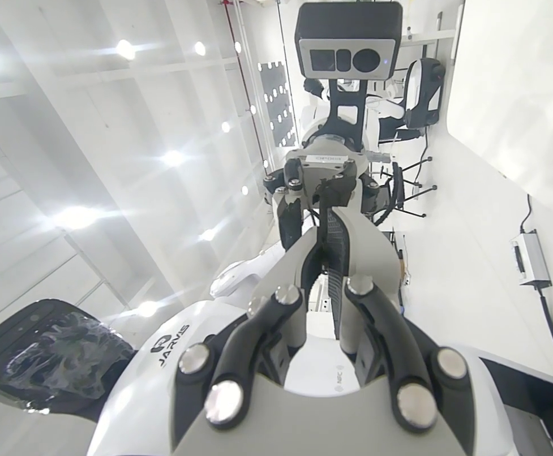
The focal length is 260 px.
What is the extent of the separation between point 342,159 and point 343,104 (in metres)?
0.062

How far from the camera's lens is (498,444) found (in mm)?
284

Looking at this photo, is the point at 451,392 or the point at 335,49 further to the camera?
the point at 335,49

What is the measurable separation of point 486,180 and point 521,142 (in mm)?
1786

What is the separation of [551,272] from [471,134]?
1.150m

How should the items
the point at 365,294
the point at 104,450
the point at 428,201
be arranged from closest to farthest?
1. the point at 365,294
2. the point at 104,450
3. the point at 428,201

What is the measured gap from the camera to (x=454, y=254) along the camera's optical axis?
2180mm

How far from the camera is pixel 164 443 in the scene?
1.243ft

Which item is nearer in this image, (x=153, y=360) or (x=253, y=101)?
(x=153, y=360)

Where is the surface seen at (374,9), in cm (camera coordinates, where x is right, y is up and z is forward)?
(6.1, 13.4, 14.3)

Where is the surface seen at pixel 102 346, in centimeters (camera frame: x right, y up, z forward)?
(-33.2, -23.5, 58.0)

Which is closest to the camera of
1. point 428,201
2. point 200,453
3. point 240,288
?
point 200,453

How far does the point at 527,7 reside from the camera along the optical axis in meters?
0.272

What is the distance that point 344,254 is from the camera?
0.102m

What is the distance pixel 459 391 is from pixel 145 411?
46.9 cm

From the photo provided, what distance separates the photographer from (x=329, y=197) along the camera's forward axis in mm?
167

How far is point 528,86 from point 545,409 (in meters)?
0.643

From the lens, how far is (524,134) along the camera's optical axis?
28.0 centimetres

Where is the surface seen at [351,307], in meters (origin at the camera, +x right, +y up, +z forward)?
(0.026, -0.027, 0.083)

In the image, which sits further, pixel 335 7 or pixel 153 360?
pixel 153 360

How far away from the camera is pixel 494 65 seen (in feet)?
1.150

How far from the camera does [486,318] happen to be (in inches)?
62.58

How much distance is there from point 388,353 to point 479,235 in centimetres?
223.9
